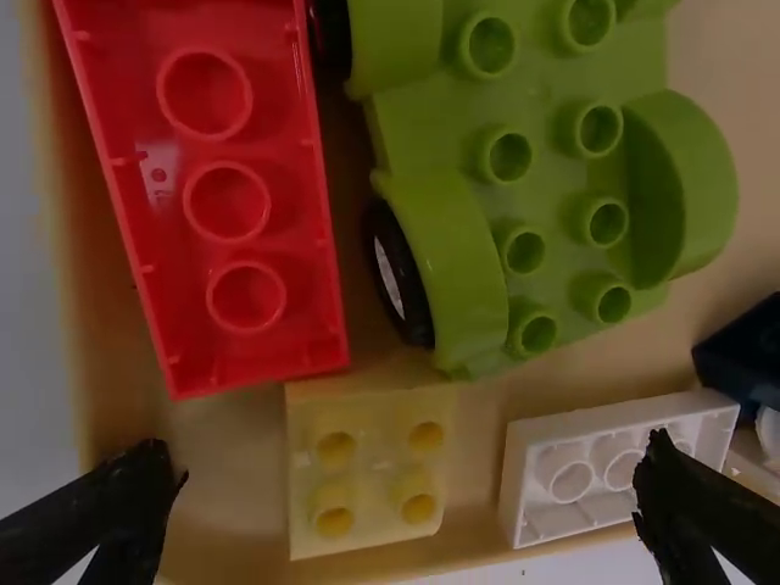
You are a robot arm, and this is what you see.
How should the TCP move, along its own three axes, to reach the red block seen at x=196, y=85? (Unit: inches) left by 1.2 inches / up by 2.8 inches / forward by 0.2 inches
Current distance from fingertips to the white block seen at x=569, y=462? (Unit: inches) 2.0 inches
